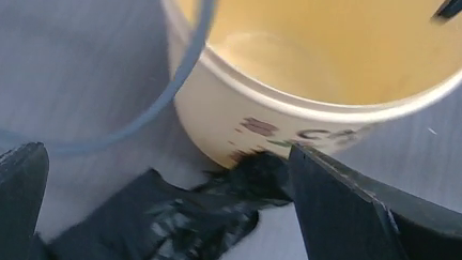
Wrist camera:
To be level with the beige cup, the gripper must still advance two hundred ninety-six millimetres.
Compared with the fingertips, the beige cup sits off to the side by one hundred ninety-one millimetres right.
